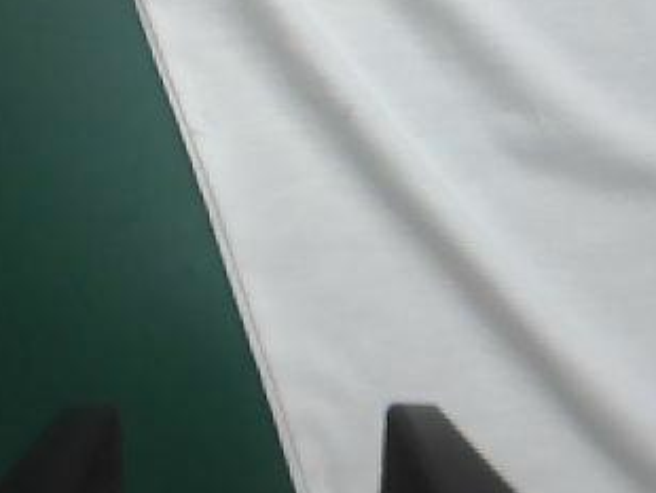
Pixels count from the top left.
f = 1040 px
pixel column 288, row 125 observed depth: 30.4 cm.
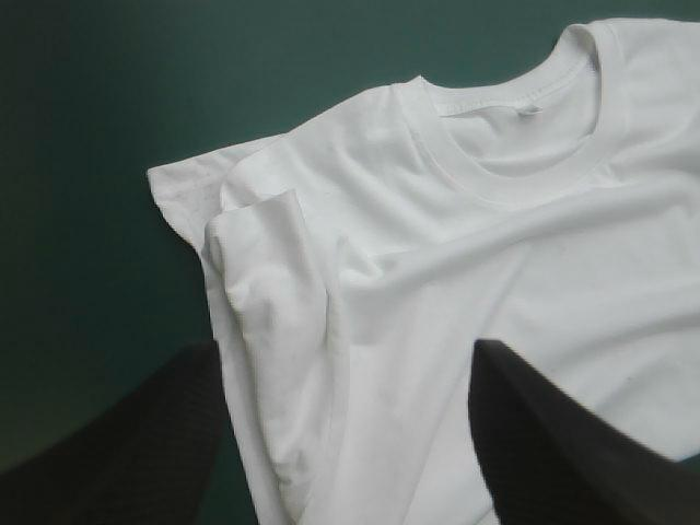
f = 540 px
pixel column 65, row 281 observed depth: 33.8 cm.
